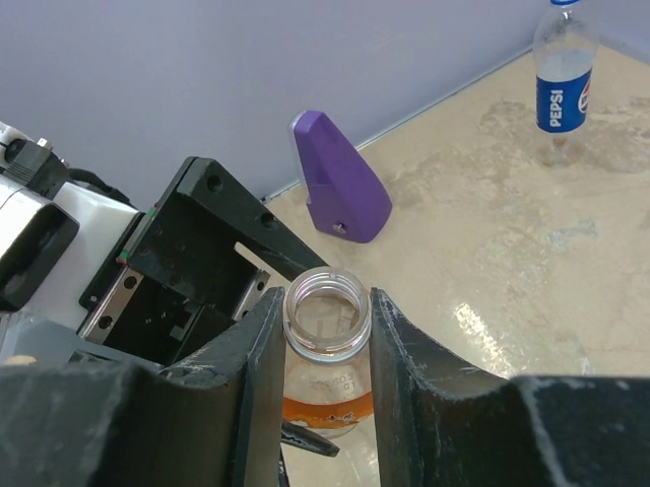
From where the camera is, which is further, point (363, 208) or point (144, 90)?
point (144, 90)

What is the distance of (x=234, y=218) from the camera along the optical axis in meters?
0.19

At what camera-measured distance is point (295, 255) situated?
20.1 cm

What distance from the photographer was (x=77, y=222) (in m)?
0.16

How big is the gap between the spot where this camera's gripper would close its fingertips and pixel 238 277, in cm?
9.1

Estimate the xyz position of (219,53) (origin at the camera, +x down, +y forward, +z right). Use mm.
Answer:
(-299, 602, -172)

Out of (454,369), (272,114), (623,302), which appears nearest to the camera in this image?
(454,369)

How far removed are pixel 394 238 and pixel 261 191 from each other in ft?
1.08

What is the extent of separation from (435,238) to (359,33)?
1.190ft

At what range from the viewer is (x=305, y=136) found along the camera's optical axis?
482mm

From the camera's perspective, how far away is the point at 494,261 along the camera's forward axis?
506mm

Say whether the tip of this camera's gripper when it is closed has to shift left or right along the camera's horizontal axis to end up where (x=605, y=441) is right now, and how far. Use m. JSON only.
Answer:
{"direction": "right", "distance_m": 0.023}

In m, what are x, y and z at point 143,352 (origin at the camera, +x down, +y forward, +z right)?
(0.051, 0.196, -0.093)

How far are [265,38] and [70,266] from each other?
0.55 metres

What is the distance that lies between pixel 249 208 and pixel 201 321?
64mm

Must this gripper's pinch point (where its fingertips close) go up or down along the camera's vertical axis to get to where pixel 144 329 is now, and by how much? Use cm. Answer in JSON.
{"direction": "down", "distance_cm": 2.1}

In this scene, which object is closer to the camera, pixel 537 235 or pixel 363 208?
pixel 537 235

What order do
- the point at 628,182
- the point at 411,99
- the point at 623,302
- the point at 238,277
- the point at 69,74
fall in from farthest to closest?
the point at 411,99
the point at 69,74
the point at 628,182
the point at 623,302
the point at 238,277

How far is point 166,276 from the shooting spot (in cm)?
18.7

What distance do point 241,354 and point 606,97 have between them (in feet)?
2.29

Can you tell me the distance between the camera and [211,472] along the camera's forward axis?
0.03 metres

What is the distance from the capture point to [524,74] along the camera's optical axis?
26.62 inches

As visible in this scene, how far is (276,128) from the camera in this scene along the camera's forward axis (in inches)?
28.28

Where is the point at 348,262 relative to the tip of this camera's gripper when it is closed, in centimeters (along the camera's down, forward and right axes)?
(0.1, 44.7, 2.5)

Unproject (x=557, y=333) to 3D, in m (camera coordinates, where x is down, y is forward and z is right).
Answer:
(0.091, 0.431, 0.243)

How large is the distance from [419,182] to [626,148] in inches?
10.82

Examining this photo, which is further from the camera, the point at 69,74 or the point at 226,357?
the point at 69,74
